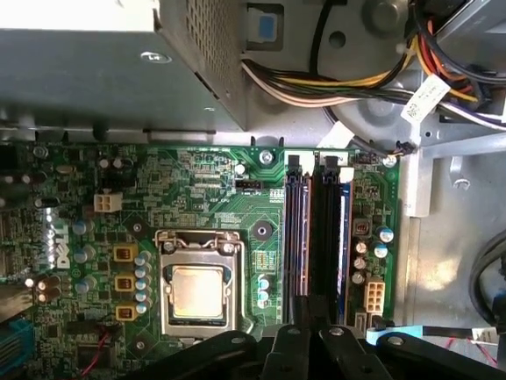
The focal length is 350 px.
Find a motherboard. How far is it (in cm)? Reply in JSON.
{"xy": [160, 246], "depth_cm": 20.6}
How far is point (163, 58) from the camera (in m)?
0.074
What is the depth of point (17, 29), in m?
0.060
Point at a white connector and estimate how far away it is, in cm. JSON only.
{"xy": [106, 204], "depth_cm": 19.5}
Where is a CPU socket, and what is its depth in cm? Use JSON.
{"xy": [202, 262], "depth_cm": 20.5}
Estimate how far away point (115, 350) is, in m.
0.217
